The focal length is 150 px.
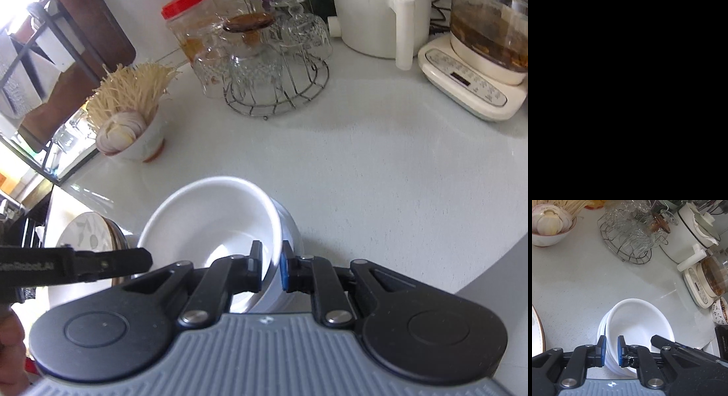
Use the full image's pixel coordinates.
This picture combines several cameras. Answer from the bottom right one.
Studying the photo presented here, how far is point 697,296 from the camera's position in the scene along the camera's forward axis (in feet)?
1.506

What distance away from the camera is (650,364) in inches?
2.99

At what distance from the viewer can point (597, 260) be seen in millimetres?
315

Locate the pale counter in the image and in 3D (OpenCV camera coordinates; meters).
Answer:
(577, 284), at (-0.098, -0.028, 0.266)

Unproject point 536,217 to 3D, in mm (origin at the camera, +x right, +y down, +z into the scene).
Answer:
(-134, -125, 162)

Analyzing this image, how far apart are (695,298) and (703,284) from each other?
0.080 meters

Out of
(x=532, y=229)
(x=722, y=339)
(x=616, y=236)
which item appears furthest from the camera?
(x=722, y=339)

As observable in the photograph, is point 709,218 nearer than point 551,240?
No

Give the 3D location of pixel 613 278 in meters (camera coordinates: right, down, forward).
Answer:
(-0.036, -0.044, 0.321)

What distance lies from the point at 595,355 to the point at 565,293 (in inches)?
7.10

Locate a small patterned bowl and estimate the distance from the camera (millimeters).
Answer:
(720, 313), 491 millimeters

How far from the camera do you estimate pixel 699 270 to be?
51.6 cm

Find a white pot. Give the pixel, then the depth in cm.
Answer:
(687,234), 41.0 cm

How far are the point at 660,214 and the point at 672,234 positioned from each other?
5.23 inches

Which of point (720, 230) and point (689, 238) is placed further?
point (720, 230)

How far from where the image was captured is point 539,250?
24.1cm

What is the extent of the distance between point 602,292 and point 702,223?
14.83 inches

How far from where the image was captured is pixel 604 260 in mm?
326

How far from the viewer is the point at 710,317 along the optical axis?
21.49 inches

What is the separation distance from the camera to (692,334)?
1.383ft
